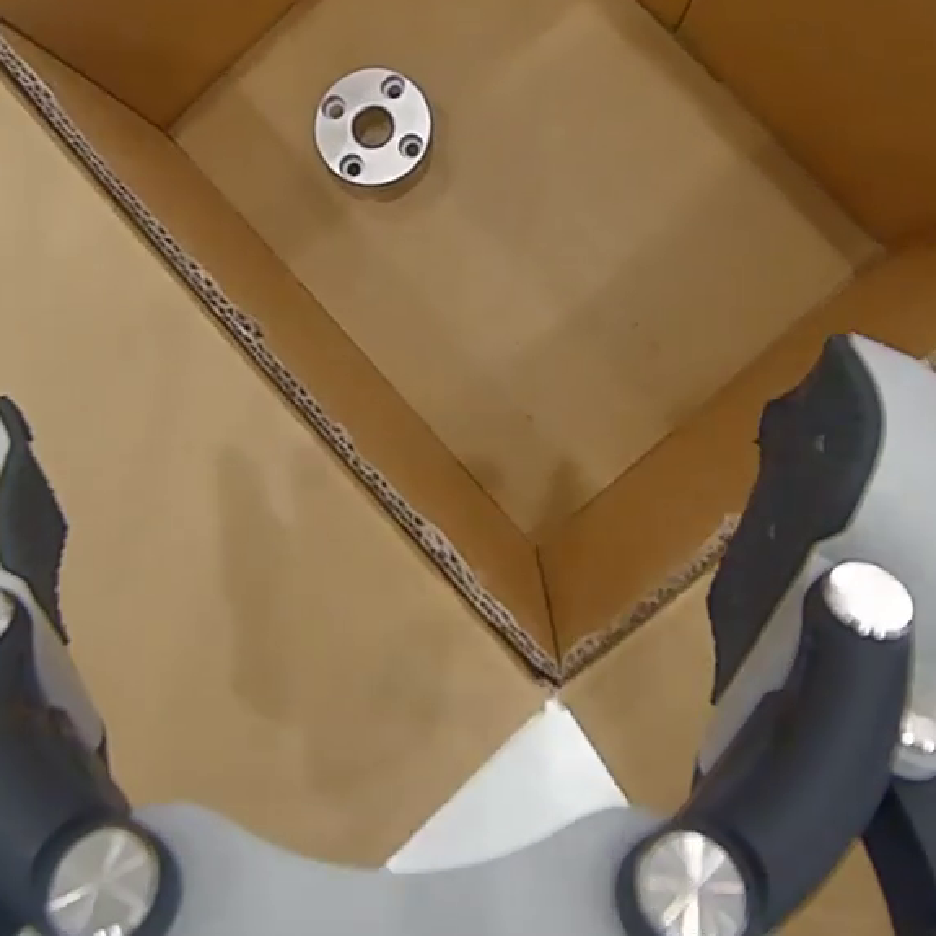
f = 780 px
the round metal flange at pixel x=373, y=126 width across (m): 0.056
